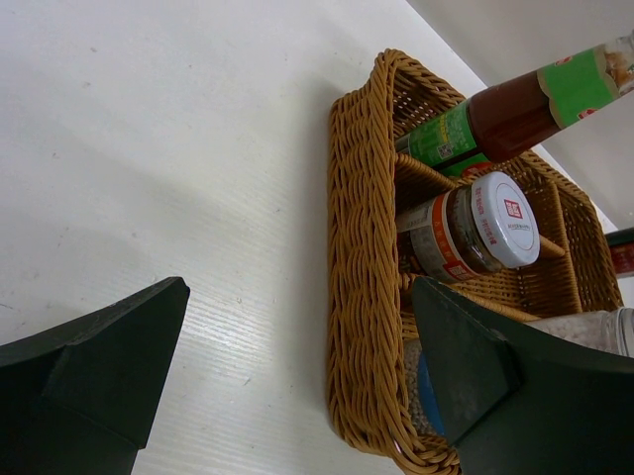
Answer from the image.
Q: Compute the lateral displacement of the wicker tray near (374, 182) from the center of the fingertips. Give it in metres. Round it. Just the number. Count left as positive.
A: -0.05
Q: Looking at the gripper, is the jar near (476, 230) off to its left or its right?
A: right
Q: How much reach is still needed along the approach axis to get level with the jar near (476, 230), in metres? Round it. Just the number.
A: 0.07
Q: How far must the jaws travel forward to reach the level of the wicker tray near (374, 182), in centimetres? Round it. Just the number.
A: 10
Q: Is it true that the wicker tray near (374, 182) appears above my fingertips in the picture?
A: yes
